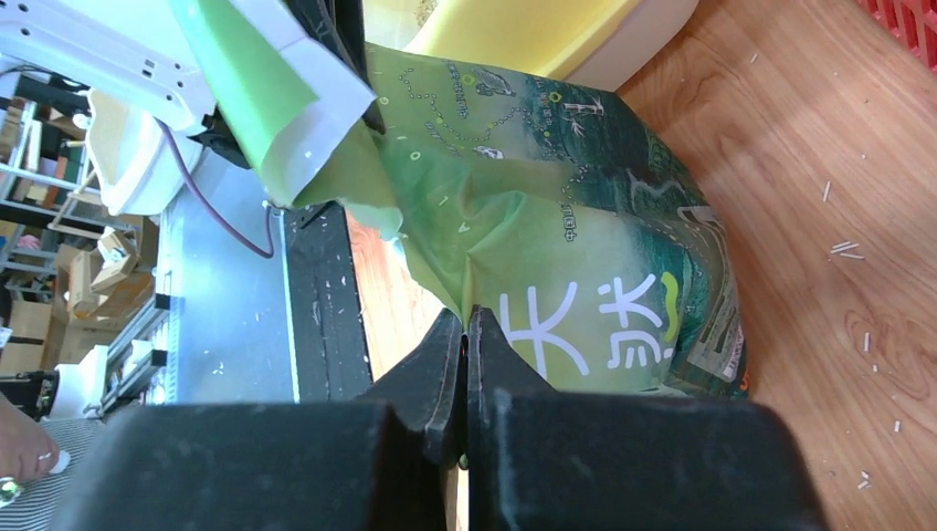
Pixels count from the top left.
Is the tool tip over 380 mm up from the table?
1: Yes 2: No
2
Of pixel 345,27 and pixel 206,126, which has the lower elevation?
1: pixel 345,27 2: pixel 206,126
2
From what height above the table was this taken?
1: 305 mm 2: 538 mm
1
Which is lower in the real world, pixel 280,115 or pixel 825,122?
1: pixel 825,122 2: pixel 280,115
1
